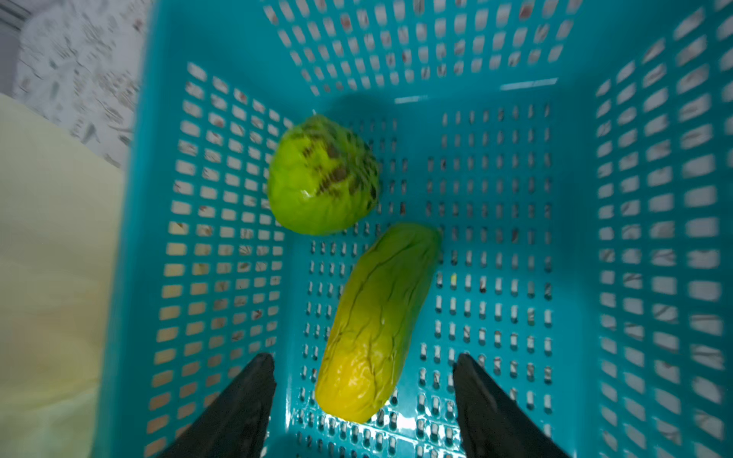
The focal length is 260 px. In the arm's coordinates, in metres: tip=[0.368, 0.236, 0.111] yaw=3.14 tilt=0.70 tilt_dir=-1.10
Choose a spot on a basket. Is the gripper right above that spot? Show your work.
Basket: pixel (634, 199)
Where the gripper would land: (393, 334)
Offset right in the picture: about 0.115 m
Offset up in the picture: about 0.063 m
Picture right, in the arm's axes = (cos(yaw), sin(yaw)) = (cos(3.14), sin(3.14)) = (-1.000, 0.002)
Picture up, in the arm's axes = (-sin(yaw), cos(yaw)) = (-0.002, -1.000)
Move = offset right * picture right + offset up * picture up = 0.115 * (-1.000, 0.002) + 0.063 * (-0.002, -1.000) = (-0.115, -0.063) m
New position = tip + move = (0.368, 0.236) + (-0.115, -0.063) = (0.253, 0.173) m
Length of the move = sqrt((-0.115)^2 + (-0.063)^2) = 0.131 m
Lined up (within 0.02 m)? 0.131 >= 0.02, so no
